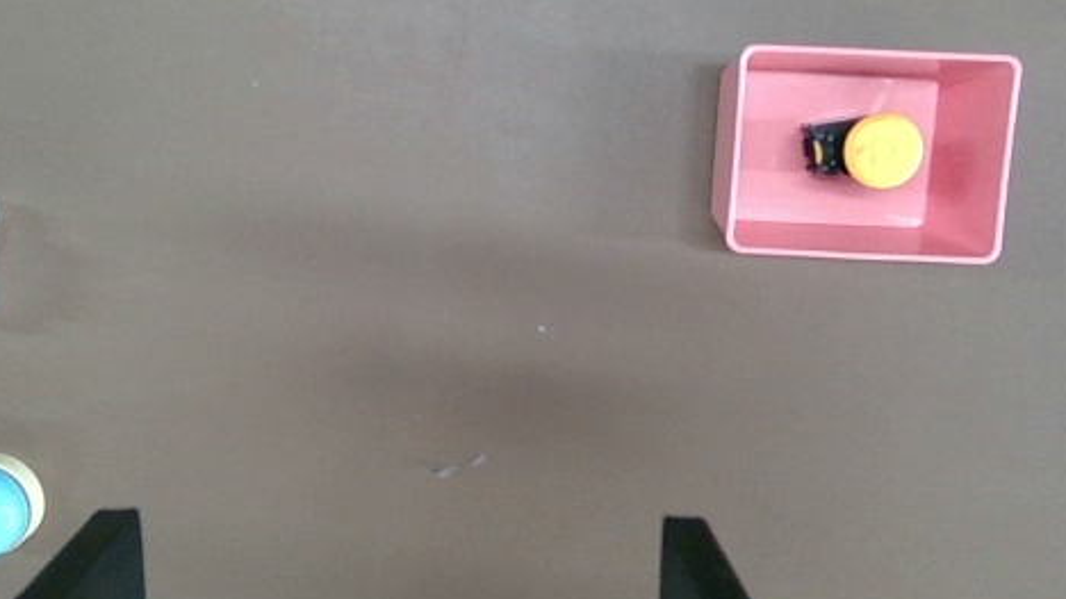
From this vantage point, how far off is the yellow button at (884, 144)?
44.4 cm

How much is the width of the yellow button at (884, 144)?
3.9 cm

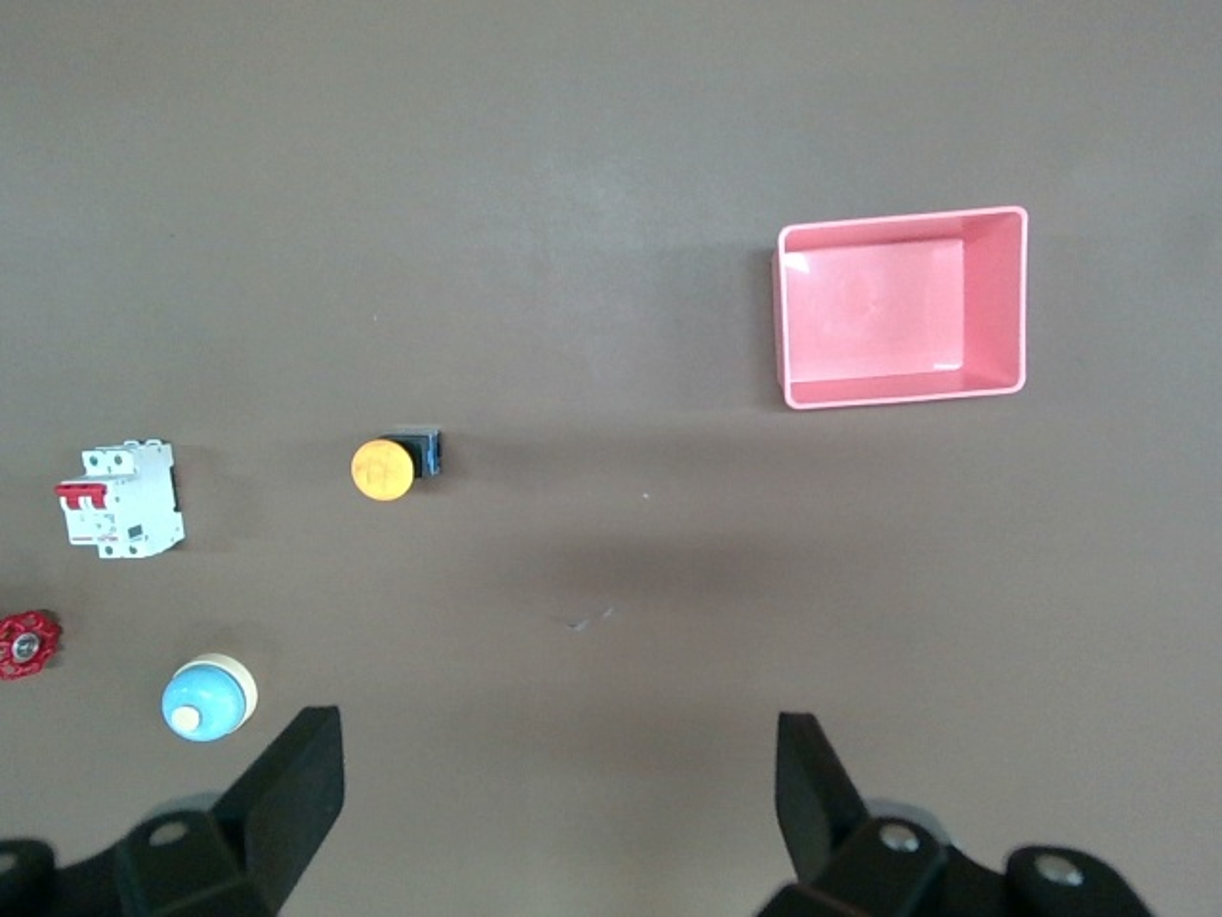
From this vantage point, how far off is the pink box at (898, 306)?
50.3 cm

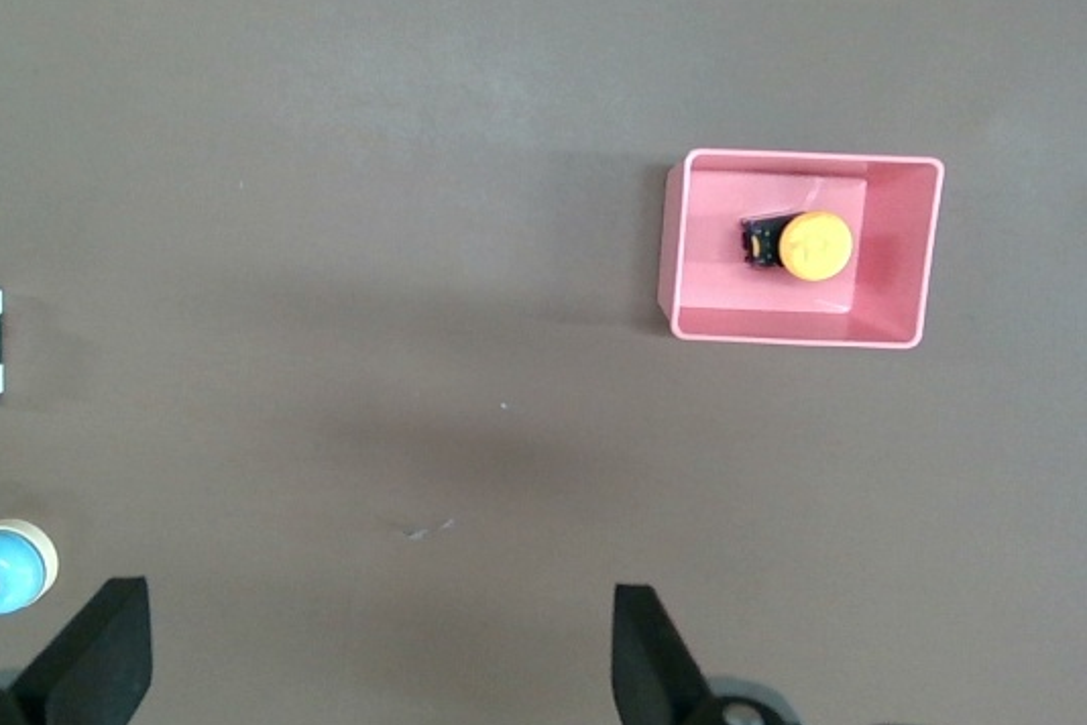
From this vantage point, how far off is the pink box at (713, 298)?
52.1 cm

